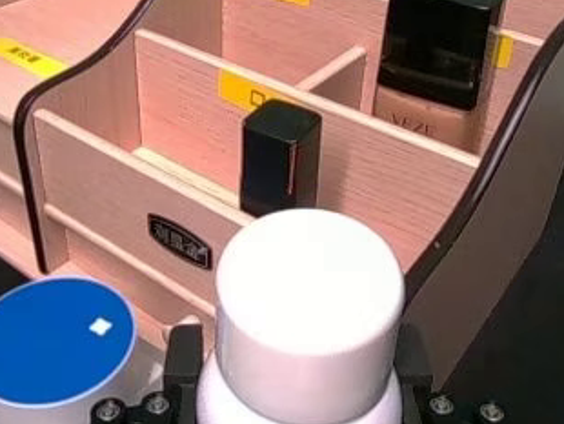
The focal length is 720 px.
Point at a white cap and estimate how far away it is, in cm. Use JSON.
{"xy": [308, 281], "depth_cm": 12.5}
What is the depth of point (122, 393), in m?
0.223
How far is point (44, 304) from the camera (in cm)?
24.1
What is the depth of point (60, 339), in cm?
22.9
